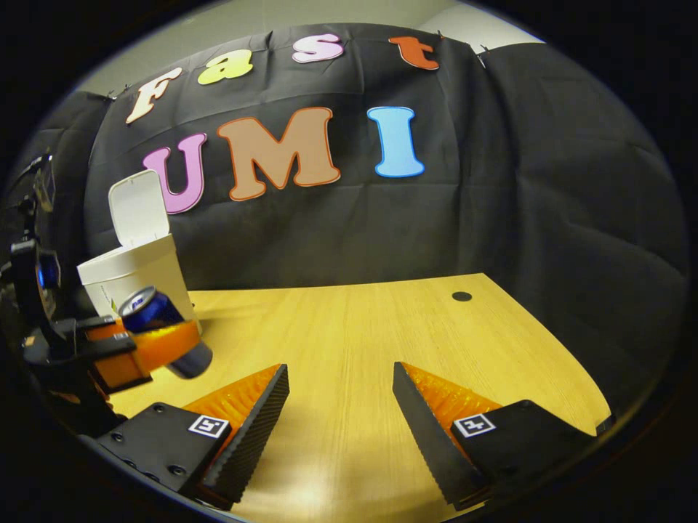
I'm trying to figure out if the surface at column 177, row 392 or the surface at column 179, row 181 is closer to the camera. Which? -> surface at column 177, row 392
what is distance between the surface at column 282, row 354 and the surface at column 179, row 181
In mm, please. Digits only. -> 705
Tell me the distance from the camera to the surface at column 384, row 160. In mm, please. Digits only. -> 632
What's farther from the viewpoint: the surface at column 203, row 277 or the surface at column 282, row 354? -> surface at column 203, row 277
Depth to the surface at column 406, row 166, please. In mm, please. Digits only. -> 640
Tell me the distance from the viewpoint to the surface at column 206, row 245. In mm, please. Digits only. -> 688
